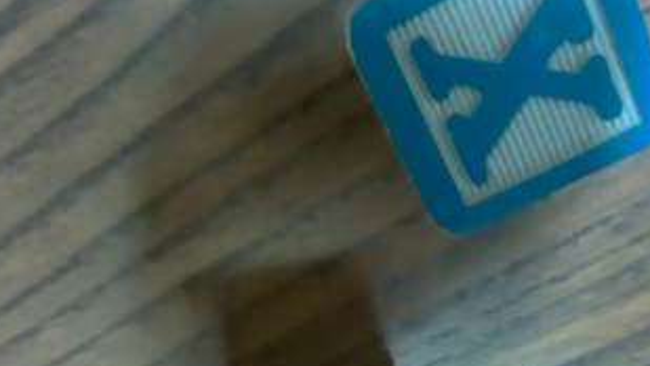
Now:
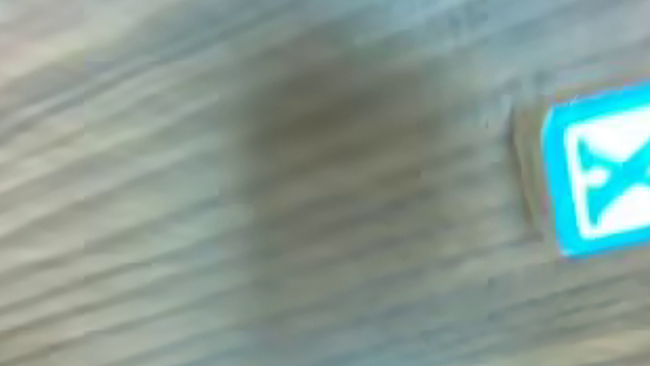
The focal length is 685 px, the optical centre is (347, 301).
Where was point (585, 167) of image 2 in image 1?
[437, 88]
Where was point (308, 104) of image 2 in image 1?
[63, 92]
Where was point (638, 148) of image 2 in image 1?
[519, 35]
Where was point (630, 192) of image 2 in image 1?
[522, 111]
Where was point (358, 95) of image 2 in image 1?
[127, 62]
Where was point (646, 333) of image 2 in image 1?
[638, 304]
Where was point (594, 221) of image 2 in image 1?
[477, 173]
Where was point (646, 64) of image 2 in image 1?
out of view
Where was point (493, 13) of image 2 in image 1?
out of view
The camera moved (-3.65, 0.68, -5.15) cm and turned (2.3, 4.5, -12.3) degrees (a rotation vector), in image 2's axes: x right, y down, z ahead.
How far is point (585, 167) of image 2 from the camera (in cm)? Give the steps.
Same point in image 1: (437, 88)
Lens distortion: small
Without the rotation = (437, 88) rotated by (-2.3, -4.5, 12.3) degrees = (422, 137)
Shift in x = 422 − 585 = -163 px
Pixels from centre = 422 − 347 = 75 px
Depth = (focal length × move right − pixels from centre × move ahead) ÷ shift = (685 × (-3.65) − 75 × (-5.15)) ÷ (-163) = (-2500.25 − (-386.25)) ÷ (-163) = -2114 ÷ (-163) = 13.0 cm
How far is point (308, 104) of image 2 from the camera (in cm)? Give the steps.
Same point in image 1: (63, 92)
Lens distortion: small
Without the rotation = (63, 92) rotated by (-2.3, -4.5, 12.3) degrees = (52, 53)
Shift in x = 52 − 308 = -256 px
Pixels from centre = 52 − 347 = -295 px
Depth = (focal length × move right − pixels from centre × move ahead) ÷ shift = (685 × (-3.65) − (-295) × (-5.15)) ÷ (-256) = (-2500.25 − 1519.25) ÷ (-256) = -4019.5 ÷ (-256) = 15.7 cm
